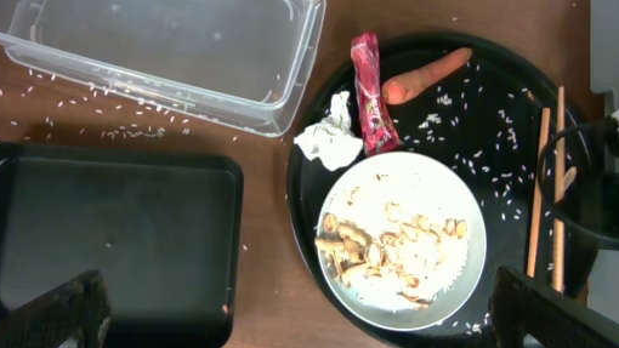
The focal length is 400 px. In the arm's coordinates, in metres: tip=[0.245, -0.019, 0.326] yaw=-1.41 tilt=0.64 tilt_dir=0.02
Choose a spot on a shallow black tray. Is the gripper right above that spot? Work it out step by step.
Shallow black tray: pixel (61, 211)
Spot straight below the gripper: (269, 235)
Offset right in the picture ≈ -0.215 m
Offset up in the picture ≈ 0.023 m
Picture right, in the arm's axes = (cos(yaw), sin(yaw)) = (cos(-1.41), sin(-1.41)) = (0.160, -0.987)
Picture up, in the arm's axes = (-sin(yaw), cos(yaw)) = (0.987, 0.160)
Move = offset right · picture right + offset up · picture up = -0.215 · (0.160, -0.987) + 0.023 · (0.987, 0.160) = (-0.012, 0.216) m
Goal = tip + move = (0.245, -0.019) + (-0.012, 0.216) = (0.233, 0.197) m
Distance to move = √((-0.012)² + 0.216²) = 0.216 m
Lined up (within 0.02 m)? 0.216 ≥ 0.02, so no
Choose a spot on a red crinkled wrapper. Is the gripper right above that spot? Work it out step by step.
Red crinkled wrapper: pixel (379, 132)
Spot straight below the gripper: (269, 235)
Offset right in the picture ≈ 0.119 m
Offset up in the picture ≈ 0.112 m
Picture right, in the arm's axes = (cos(yaw), sin(yaw)) = (cos(-1.41), sin(-1.41)) = (0.160, -0.987)
Picture up, in the arm's axes = (-sin(yaw), cos(yaw)) = (0.987, 0.160)
Move = offset right · picture right + offset up · picture up = 0.119 · (0.160, -0.987) + 0.112 · (0.987, 0.160) = (0.130, -0.100) m
Goal = tip + move = (0.245, -0.019) + (0.130, -0.100) = (0.375, -0.119) m
Distance to move = √(0.130² + (-0.100)²) = 0.164 m
Lined up (within 0.02 m)? 0.164 ≥ 0.02, so no
